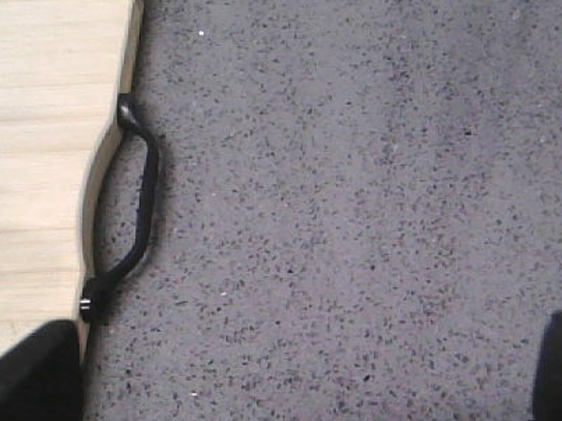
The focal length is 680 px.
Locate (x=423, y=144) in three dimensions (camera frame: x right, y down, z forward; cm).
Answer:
(6.7, -3.1, 31.8)

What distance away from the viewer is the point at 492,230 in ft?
0.955

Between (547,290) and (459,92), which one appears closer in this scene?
(547,290)

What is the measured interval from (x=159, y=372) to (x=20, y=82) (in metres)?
0.162

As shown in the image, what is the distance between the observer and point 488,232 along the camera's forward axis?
29.1 centimetres

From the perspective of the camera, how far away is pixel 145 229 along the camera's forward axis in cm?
29.8

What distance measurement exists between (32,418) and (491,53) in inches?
11.95

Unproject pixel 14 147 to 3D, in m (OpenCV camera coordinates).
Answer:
(-0.121, -0.029, 0.319)

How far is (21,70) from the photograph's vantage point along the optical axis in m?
0.344

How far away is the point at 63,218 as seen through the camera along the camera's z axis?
29.6cm

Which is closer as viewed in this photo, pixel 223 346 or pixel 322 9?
pixel 223 346

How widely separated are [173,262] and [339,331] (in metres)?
0.078

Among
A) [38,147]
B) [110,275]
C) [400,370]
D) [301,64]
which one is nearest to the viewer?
[400,370]

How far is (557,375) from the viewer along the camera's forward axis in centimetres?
10.8

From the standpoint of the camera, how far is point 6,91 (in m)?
0.338

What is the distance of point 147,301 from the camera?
0.957 feet

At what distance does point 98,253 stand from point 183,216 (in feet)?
0.129

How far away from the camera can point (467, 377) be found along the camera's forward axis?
0.261 m

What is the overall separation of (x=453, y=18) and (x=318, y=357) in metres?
0.198

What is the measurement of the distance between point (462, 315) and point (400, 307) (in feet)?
0.081

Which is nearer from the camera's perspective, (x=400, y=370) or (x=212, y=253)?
(x=400, y=370)

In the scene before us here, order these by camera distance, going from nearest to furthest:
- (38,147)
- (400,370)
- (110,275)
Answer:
(400,370)
(110,275)
(38,147)

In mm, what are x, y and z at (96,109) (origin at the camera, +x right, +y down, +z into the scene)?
(-86, -48, 326)
